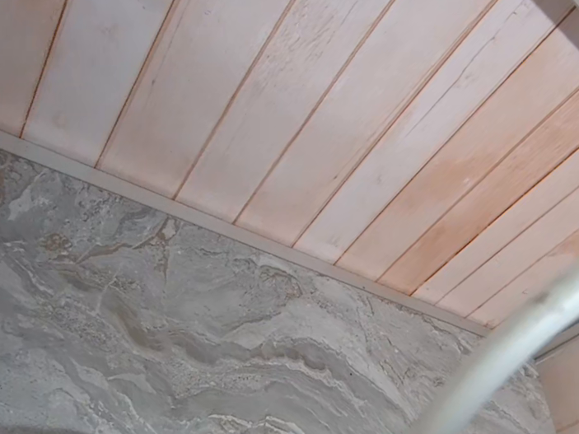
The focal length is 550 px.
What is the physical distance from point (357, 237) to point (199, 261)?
21.4 centimetres

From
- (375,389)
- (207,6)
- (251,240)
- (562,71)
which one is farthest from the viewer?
(251,240)

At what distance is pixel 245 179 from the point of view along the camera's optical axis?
613mm

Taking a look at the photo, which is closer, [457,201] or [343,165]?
[343,165]

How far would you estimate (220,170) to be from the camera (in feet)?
1.982

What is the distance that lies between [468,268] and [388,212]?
16.9cm

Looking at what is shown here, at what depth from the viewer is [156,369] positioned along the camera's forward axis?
0.466 m

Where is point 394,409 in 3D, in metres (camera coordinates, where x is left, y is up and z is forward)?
(-0.118, -0.204, 0.591)

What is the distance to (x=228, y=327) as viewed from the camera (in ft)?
1.751

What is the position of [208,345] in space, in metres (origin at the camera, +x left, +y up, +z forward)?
(0.072, -0.112, 0.508)

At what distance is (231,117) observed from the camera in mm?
564

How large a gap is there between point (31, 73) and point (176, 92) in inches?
4.45

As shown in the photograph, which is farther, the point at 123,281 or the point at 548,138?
the point at 548,138

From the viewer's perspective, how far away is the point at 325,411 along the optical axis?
538mm

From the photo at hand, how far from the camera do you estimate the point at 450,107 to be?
0.572 metres

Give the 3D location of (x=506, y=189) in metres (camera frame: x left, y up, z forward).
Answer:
(-0.260, 0.029, 0.651)

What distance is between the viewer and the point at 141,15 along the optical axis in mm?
497

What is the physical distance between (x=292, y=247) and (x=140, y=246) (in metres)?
0.200

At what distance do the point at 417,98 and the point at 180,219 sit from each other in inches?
10.19

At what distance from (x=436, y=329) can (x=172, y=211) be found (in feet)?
1.211

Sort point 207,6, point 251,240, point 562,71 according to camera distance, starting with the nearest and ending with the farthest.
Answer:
1. point 207,6
2. point 562,71
3. point 251,240

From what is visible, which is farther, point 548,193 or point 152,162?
point 548,193

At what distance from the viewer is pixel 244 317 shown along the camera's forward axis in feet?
1.806
